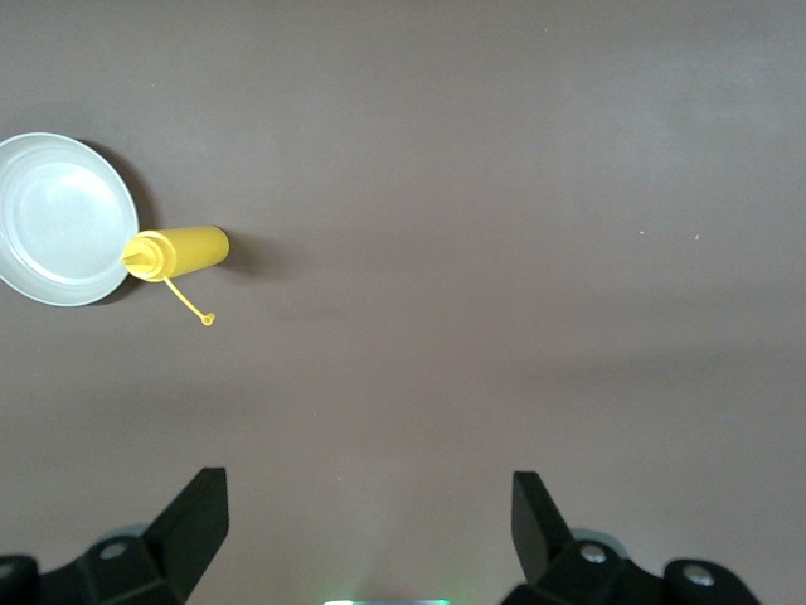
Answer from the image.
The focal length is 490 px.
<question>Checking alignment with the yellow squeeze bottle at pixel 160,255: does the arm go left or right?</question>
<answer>left</answer>
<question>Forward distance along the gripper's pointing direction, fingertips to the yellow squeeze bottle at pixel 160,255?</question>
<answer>286 mm</answer>
